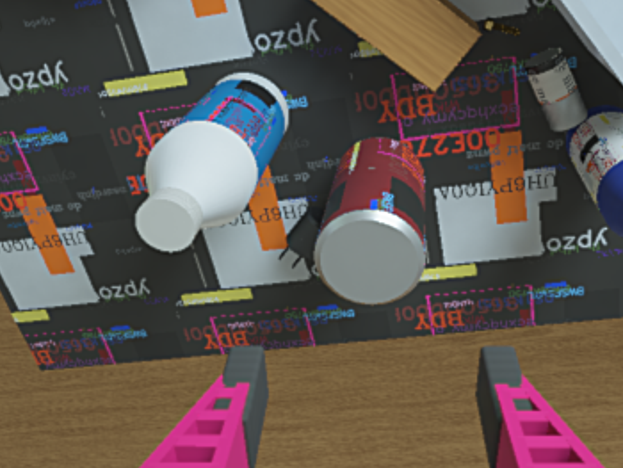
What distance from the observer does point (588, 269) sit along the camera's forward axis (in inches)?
19.18

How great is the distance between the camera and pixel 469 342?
4.737ft

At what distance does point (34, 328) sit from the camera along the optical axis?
1.979 feet

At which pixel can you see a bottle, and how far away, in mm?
[210,161], 342 mm

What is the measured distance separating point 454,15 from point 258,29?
13.9 cm

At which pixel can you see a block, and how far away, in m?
(388, 6), 0.372 m

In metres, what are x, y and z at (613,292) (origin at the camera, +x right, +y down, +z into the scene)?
(0.245, 0.048, 0.494)

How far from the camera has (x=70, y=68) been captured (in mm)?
469

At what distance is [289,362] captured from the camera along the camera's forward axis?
5.089 ft

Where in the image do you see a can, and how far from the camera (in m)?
(374, 225), 0.357 m

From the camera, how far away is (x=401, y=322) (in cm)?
54.0

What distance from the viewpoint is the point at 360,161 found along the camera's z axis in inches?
16.64

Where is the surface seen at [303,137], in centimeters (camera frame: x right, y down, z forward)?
(-0.5, -7.2, 46.8)

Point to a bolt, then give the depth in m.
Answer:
(499,27), 0.400 m

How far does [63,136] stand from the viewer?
0.50 meters

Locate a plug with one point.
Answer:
[305,234]

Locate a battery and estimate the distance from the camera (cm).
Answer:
(556,89), 39.5 cm
